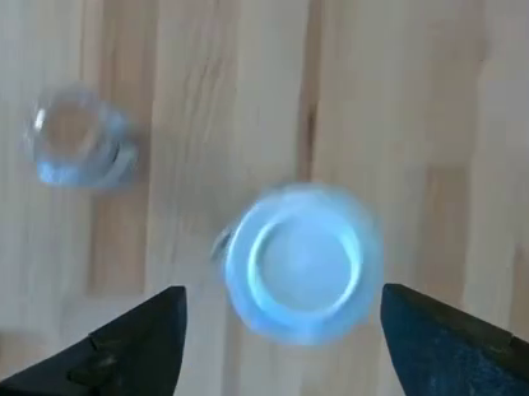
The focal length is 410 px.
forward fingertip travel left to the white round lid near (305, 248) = 1.2 centimetres
